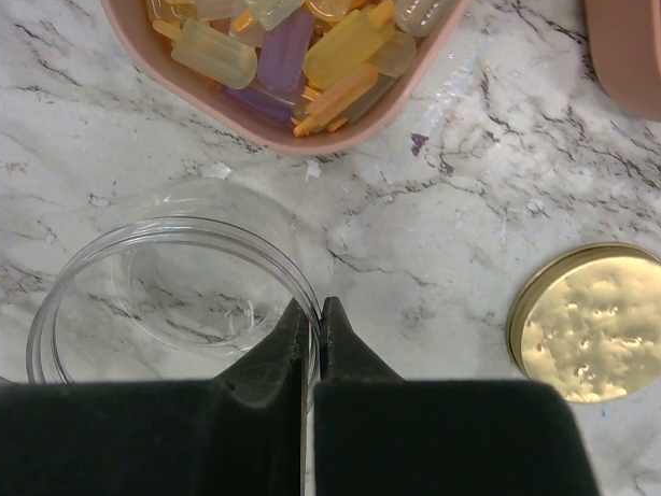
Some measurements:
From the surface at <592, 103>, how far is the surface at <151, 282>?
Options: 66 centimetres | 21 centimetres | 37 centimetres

21 centimetres

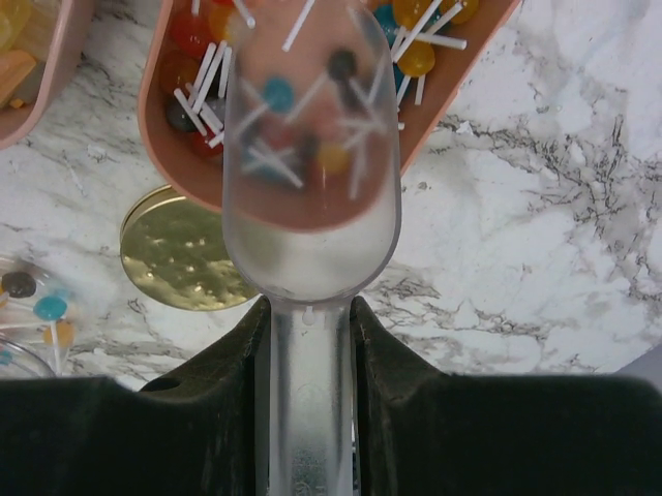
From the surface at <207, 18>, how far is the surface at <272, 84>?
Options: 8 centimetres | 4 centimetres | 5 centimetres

4 centimetres

